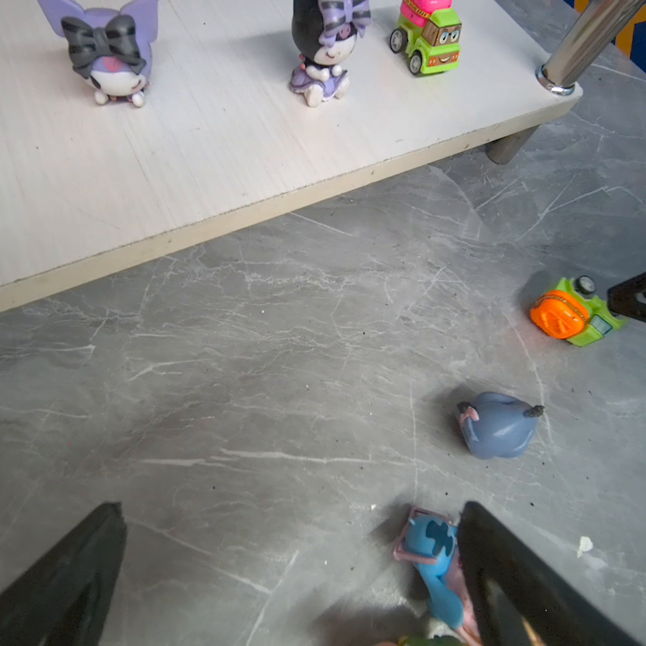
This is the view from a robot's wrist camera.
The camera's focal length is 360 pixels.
Q1. Is the target, the blue toy @ <496, 420>, left or right of where the fingers are?
A1. Right.

Q2. Tell me the along-axis distance from the gripper's tips to the blue toy @ <496, 420>. Report lengths in mm.
A2. About 87 mm.

